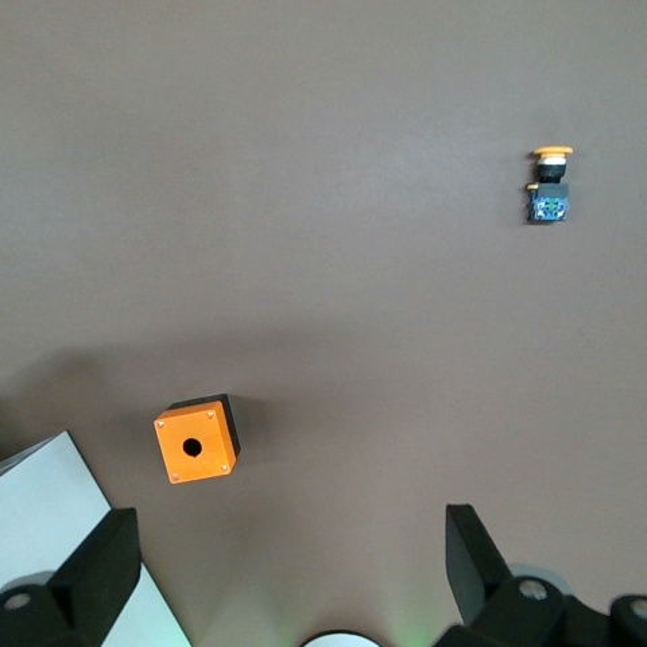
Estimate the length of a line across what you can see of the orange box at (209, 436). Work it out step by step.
True size ≈ 8.6 cm
Edge pixels: (161, 449), (235, 430)
Apparent size = √((235 - 161)² + (449 - 430)²) = 76 px
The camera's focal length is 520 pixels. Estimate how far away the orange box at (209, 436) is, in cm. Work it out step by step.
Distance from the camera = focal length · true size / apparent size = 520 · 8.6 / 76 = 58.8 cm
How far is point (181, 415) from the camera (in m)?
0.578
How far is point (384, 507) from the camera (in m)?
0.652
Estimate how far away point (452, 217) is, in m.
0.589
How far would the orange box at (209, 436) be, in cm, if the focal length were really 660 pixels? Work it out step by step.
Distance from the camera = focal length · true size / apparent size = 660 · 8.6 / 76 = 74.7 cm
